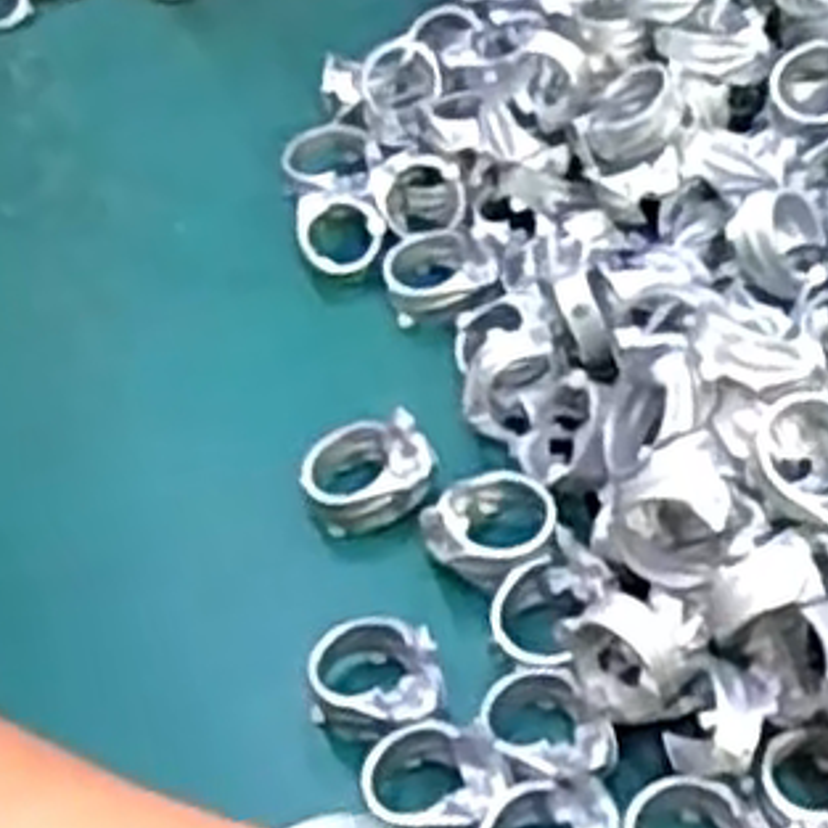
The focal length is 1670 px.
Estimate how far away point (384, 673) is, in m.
0.334
